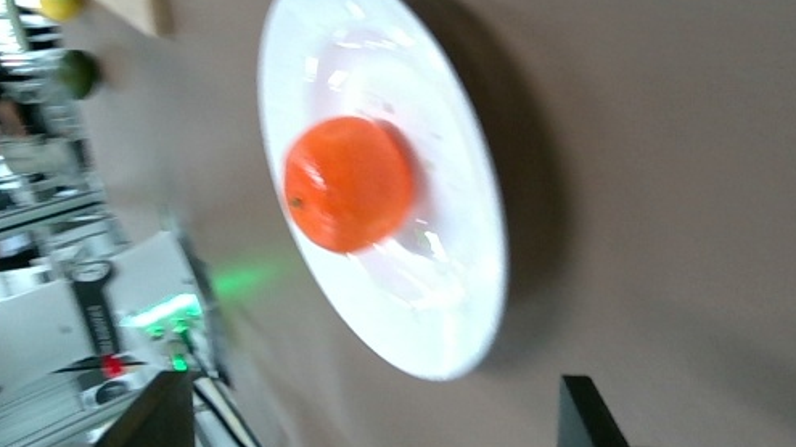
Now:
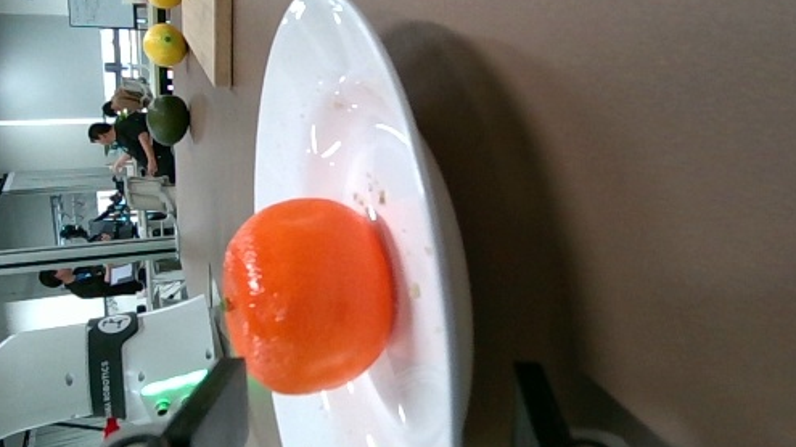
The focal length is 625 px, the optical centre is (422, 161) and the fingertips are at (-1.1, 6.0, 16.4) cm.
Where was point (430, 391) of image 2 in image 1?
[456, 226]
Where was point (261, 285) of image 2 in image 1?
[325, 181]
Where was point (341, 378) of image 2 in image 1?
[386, 234]
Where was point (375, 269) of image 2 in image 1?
[397, 158]
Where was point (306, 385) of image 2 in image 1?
[365, 241]
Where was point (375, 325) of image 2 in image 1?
[403, 196]
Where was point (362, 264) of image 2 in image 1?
[389, 156]
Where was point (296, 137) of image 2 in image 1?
[299, 75]
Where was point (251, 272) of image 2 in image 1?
[314, 174]
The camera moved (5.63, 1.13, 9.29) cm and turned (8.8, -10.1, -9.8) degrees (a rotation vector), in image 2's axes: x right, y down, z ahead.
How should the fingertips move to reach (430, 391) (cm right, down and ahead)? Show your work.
Same point in image 1: (456, 226)
Lens distortion: small
Corrected for the turn = (456, 226) rotated by (-8.8, 10.1, 9.8) degrees = (550, 343)
Parallax in x = 550 - 430 = 120 px
Pixels from centre = 550 - 422 = 128 px
Depth = (focal length * move right - pixels from centre * move ahead) / parallax = (625 * 5.63 - 128 * 9.29) / 120 = (3518.75 - 1189.12) / 120 = 2329.63 / 120 = 19.4 cm
Right of the camera = (x - centre x) * depth / focal length = (430 - 422) * 19.4 / 625 = 0.2 cm
Down from the camera = (y - centre y) * depth / focal length = (391 - 161) * 19.4 / 625 = 7.1 cm
From the fingertips = (right, down, depth) - fingertips = (0.2, 7.1, 19.4) - (-1.1, 6.0, 16.4) = (1.3, 1.1, 3.0) cm
Would closing now pinch that exact spot? no
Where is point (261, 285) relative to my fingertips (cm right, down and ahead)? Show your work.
Same point in image 1: (325, 181)
Lens distortion: small
Corrected for the turn = (325, 181) rotated by (-8.8, 10.1, 9.8) degrees = (425, 270)
Parallax in x = 425 - 261 = 164 px
Pixels from centre = 425 - 422 = 3 px
Depth = (focal length * move right - pixels from centre * move ahead) / parallax = (625 * 5.63 - 3 * 9.29) / 164 = (3518.75 - 27.87) / 164 = 3490.88 / 164 = 21.3 cm
Right of the camera = (x - centre x) * depth / focal length = (261 - 422) * 21.3 / 625 = -5.5 cm
Down from the camera = (y - centre y) * depth / focal length = (285 - 161) * 21.3 / 625 = 4.2 cm
From the fingertips = (right, down, depth) - fingertips = (-5.5, 4.2, 21.3) - (-1.1, 6.0, 16.4) = (-4.4, -1.8, 4.9) cm
Would closing now pinch that exact spot? no
